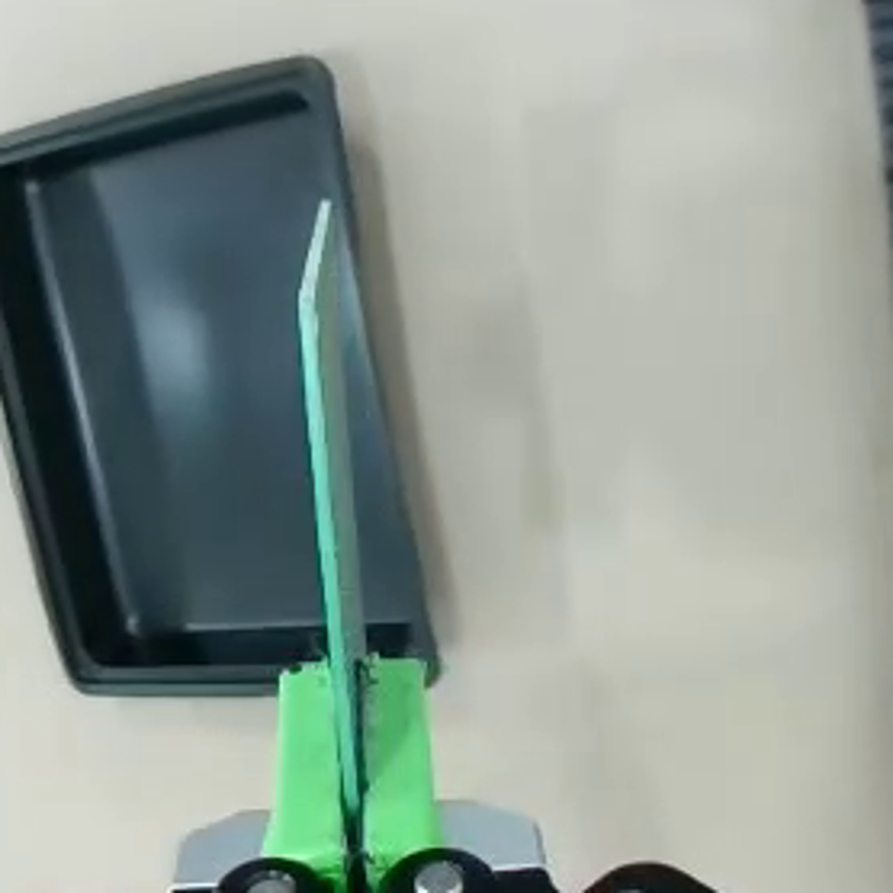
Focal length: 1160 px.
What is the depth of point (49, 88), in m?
0.367
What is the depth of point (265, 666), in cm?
36.7
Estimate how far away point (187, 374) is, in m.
0.374
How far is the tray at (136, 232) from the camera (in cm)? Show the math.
Real size ≈ 18.8 cm
Edge pixels: (133, 98), (251, 687)
Size in pixels = √((251 − 133)² + (687 − 98)²) = 601 px
Depth = focal length × real size ÷ size in pixels = 1160 × 18.8 ÷ 601 = 36.3 cm
